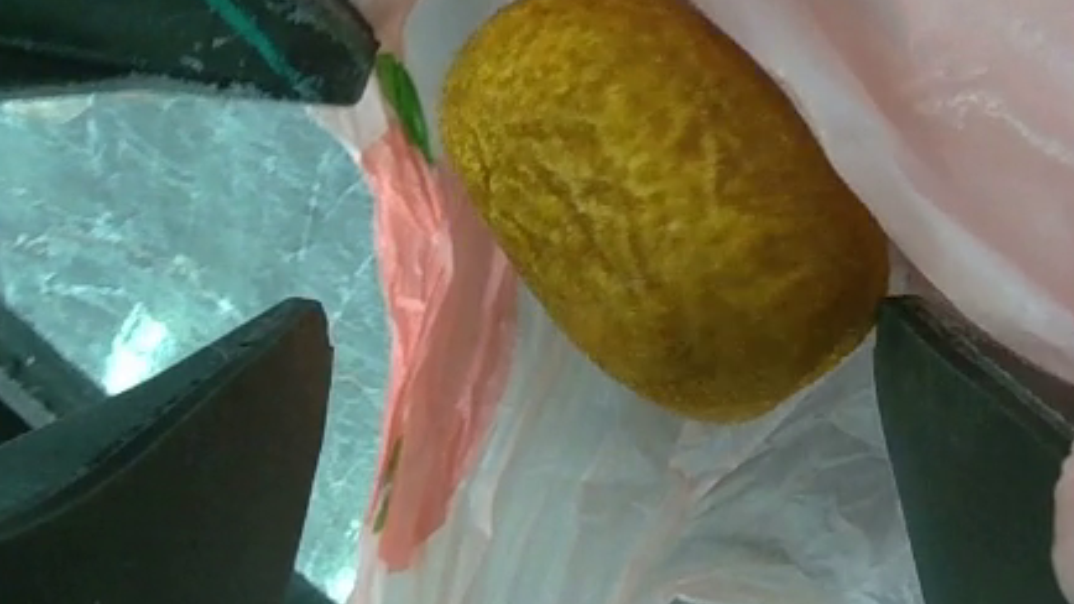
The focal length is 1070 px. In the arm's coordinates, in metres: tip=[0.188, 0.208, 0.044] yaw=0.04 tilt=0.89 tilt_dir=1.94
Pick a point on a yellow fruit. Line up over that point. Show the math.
Yellow fruit: pixel (684, 231)
Spot straight below the gripper: (602, 320)
Gap right in the image: about 0.018 m
Gap up in the image: about 0.015 m
Image right, in the arm's axes = (cos(yaw), sin(yaw)) = (cos(0.04), sin(0.04)) = (0.999, 0.040)
Image up, in the arm's axes = (-sin(yaw), cos(yaw)) = (-0.040, 0.999)
Move = gap right * image right + gap up * image up = 0.018 * (0.999, 0.040) + 0.015 * (-0.040, 0.999) = (0.017, 0.016) m
Target = tip + move = (0.188, 0.208) + (0.017, 0.016) = (0.205, 0.224) m
Distance to move = sqrt(0.017^2 + 0.016^2) = 0.023 m
Lined up before the move (within 0.02 m)? 0.023 >= 0.02, so no
